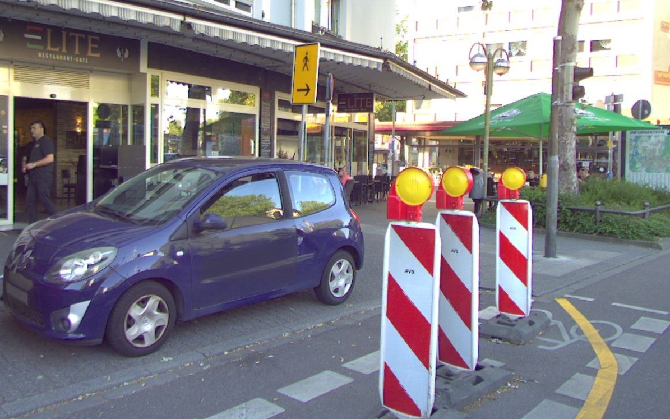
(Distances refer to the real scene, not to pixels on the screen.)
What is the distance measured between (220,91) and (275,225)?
826cm

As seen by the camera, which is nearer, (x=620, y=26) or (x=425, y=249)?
(x=425, y=249)

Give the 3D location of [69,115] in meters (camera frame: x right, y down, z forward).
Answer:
(-7.71, -2.61, 15.22)

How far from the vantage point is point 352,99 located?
1739 cm

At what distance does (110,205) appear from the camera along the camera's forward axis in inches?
186

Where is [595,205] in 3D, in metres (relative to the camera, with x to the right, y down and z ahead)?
(4.96, -0.10, 11.54)

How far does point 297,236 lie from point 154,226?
1558 mm

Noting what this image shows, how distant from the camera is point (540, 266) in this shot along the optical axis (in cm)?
841

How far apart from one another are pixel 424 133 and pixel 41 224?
3428 cm

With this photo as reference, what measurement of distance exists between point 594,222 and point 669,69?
81.1 ft

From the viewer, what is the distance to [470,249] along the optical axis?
31.7 ft

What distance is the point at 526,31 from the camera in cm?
3280

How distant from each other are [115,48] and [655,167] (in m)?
14.6

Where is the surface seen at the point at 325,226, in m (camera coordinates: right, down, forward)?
(-0.11, 0.17, 5.68)

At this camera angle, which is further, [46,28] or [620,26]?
[620,26]

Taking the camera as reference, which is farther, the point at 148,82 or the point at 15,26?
the point at 148,82

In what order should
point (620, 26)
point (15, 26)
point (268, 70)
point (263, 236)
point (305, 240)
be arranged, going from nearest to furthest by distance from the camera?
point (263, 236) → point (305, 240) → point (15, 26) → point (268, 70) → point (620, 26)

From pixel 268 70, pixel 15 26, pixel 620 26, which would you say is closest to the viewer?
pixel 15 26

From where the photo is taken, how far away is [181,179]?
491 cm

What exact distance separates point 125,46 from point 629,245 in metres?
9.68

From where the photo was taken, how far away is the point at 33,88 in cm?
931

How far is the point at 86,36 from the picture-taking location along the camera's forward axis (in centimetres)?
928

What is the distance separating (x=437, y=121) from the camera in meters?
32.8
